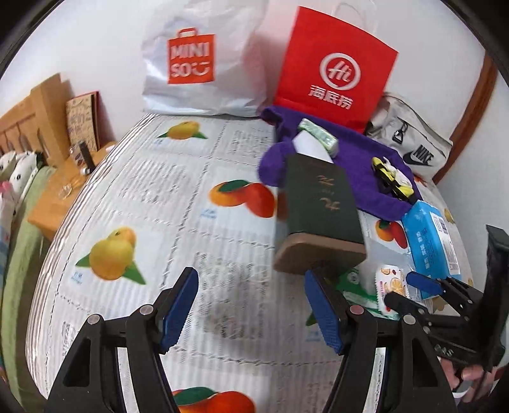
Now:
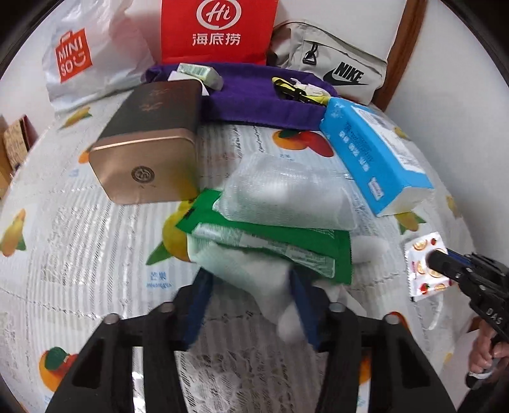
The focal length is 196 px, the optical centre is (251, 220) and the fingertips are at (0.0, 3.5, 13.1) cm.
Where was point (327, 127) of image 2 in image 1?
[408, 223]
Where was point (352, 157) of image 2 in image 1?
[419, 254]
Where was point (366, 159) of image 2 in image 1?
[429, 260]
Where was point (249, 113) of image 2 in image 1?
[364, 203]
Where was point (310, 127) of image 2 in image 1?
[397, 219]
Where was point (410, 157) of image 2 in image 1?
[455, 261]
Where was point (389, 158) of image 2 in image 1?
[443, 264]
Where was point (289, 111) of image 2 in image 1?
[389, 208]
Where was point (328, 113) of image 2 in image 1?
[412, 213]
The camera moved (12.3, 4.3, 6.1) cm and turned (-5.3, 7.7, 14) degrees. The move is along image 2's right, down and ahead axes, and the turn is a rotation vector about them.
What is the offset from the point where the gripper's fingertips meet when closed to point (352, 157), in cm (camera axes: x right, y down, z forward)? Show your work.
Same point in image 1: (419, 254)
Lens distortion: too large to triangulate
Depth by eye ~ 19.9 cm
Right of the camera ~ 11.8 cm
Down from the camera ~ -7.4 cm
From the fingertips = (right, down, depth) - fingertips = (11.8, -7.4, 19.9) - (0.0, 3.5, 13.1) = (11.8, -10.9, 6.8) cm
Is that point where the fingertips would close? no
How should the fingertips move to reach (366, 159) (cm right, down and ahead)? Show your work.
Same point in image 1: (429, 260)
Lens distortion: too large to triangulate
Depth by eye ~ 17.8 cm
Right of the camera ~ 12.3 cm
Down from the camera ~ -6.6 cm
From the fingertips = (right, down, depth) - fingertips = (12.3, -6.6, 17.8) - (0.0, 3.5, 13.1) = (12.3, -10.1, 4.7) cm
Is that point where the fingertips would close? no
